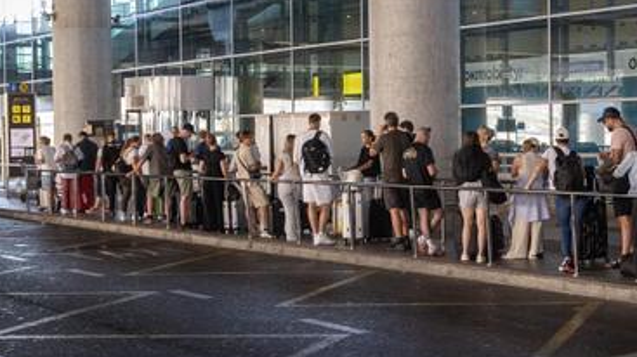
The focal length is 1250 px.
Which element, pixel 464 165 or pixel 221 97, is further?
pixel 221 97

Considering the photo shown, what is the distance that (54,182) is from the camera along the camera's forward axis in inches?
1080

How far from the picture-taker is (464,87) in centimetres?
2648

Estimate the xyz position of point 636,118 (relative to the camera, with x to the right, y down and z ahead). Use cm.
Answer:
(575, -108, 2229)

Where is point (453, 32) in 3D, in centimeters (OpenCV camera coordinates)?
(206, -223, 1892)

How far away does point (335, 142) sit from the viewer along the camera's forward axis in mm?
19327

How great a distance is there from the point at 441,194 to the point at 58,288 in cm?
480

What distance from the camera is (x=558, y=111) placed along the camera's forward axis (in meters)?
23.9

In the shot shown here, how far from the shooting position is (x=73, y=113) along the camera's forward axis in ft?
96.8

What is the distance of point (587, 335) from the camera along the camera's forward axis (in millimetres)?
10172

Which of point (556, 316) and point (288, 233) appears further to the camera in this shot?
point (288, 233)

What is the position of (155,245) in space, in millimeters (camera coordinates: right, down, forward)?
(-2499, 1026, 19705)

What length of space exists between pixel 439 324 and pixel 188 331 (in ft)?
7.05

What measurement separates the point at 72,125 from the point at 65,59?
5.31 ft

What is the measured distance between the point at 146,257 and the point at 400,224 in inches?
144

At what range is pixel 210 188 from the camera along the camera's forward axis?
67.2 ft

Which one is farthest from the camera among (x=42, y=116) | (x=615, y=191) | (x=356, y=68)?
(x=42, y=116)

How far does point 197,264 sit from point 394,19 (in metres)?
4.95

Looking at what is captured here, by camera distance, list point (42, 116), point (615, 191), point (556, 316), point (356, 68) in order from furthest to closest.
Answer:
point (42, 116) > point (356, 68) > point (615, 191) > point (556, 316)

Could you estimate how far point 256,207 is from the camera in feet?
62.8

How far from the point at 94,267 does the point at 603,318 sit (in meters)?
7.55

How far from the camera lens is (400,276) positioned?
14729 mm

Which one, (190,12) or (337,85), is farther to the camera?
(190,12)
